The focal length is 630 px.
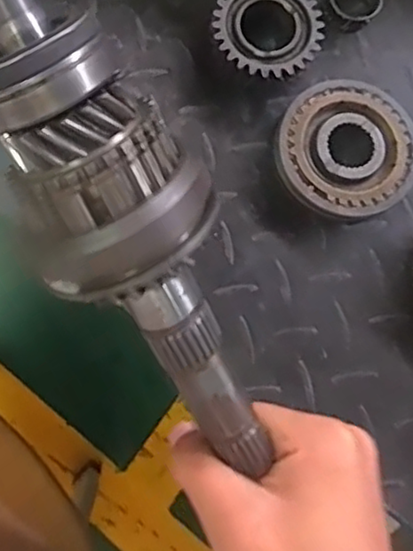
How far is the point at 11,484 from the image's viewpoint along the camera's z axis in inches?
23.81

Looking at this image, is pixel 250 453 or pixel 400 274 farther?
pixel 400 274

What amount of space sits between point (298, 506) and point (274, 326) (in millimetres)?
119

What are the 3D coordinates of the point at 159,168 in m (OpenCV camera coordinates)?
(-0.015, -0.035, 0.201)

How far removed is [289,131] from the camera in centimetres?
36.4

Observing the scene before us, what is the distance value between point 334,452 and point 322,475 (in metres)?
0.011

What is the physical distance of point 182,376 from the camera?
0.837 ft

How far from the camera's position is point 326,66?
0.392 m

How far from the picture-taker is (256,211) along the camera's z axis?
381 millimetres

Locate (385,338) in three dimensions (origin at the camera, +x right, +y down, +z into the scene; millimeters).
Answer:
(98, 31, 385)

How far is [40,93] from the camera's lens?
174 millimetres

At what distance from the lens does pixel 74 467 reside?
100.9 centimetres

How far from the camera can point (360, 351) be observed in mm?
383

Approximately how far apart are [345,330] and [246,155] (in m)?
0.114

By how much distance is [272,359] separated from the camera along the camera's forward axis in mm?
378

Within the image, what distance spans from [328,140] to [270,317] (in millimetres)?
106

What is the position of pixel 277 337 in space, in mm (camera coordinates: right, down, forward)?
(38, 32, 379)

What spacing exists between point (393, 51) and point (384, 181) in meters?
0.096

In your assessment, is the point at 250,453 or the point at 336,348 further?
the point at 336,348

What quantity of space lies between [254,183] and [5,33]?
22.5 cm
